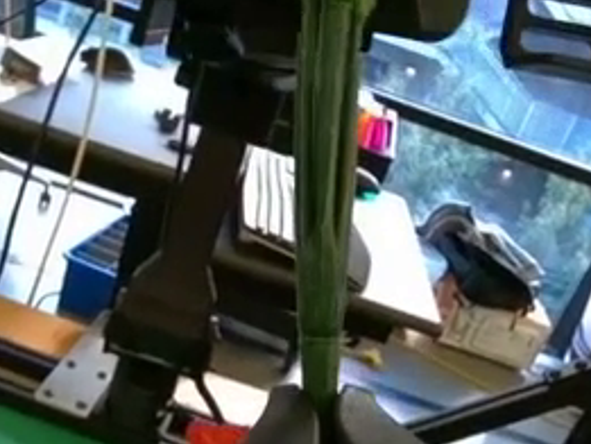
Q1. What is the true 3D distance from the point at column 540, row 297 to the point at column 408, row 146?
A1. Approx. 35.4 inches

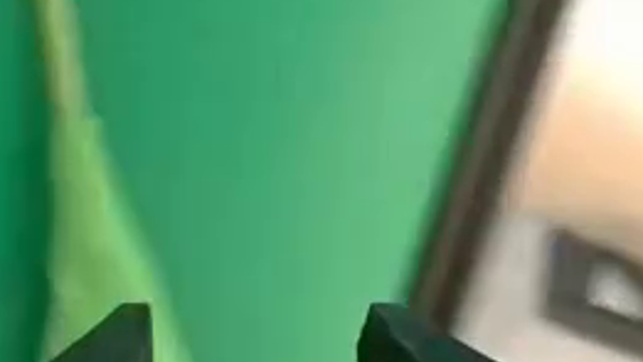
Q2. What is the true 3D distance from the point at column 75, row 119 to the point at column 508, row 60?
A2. Approx. 4.7 inches

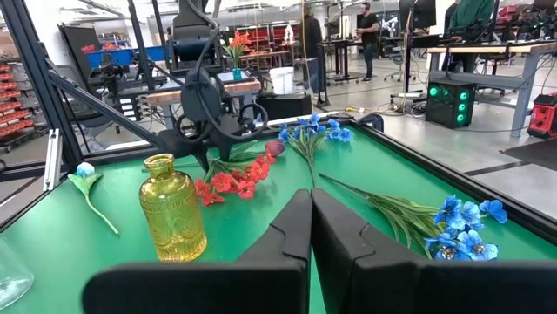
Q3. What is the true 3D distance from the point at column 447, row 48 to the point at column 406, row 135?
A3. Approx. 45.2 inches

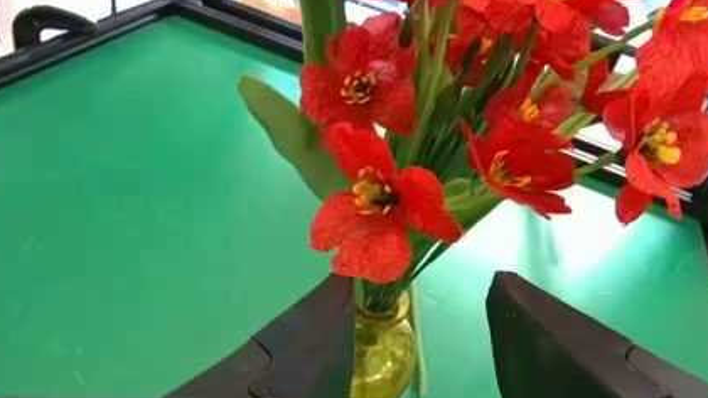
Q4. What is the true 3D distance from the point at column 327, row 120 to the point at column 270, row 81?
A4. Approx. 21.5 inches

